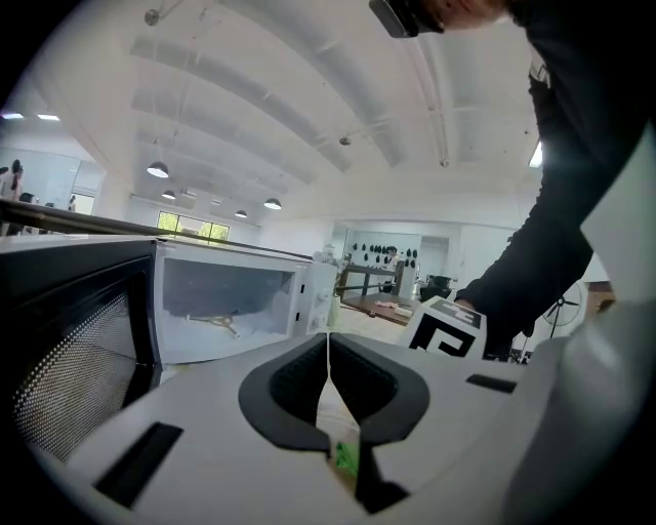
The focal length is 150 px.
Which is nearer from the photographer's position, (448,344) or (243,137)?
(448,344)

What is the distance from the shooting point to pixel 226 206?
206.48 inches

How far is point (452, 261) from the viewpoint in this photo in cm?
347.1

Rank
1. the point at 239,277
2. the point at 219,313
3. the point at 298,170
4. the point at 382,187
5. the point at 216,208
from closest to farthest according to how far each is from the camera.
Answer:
the point at 219,313 < the point at 239,277 < the point at 382,187 < the point at 298,170 < the point at 216,208

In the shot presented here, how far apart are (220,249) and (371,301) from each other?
1.200m

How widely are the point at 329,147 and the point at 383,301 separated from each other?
3.592 m

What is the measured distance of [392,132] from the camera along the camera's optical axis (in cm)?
233.6

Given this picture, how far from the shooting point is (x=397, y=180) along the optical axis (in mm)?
3246

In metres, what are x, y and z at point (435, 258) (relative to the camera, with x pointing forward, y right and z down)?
(4.047, 3.192, -0.045)

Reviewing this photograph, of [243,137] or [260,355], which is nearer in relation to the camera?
[260,355]

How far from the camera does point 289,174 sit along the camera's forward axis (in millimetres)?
4285

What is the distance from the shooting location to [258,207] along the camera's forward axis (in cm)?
577.4

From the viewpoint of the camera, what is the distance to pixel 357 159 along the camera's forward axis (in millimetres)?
3423

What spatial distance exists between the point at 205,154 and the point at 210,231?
119.28 inches

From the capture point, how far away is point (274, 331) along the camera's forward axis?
402mm

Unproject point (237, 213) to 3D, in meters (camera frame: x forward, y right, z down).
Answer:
(5.382, -3.501, -1.817)

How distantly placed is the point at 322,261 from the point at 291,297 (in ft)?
0.712
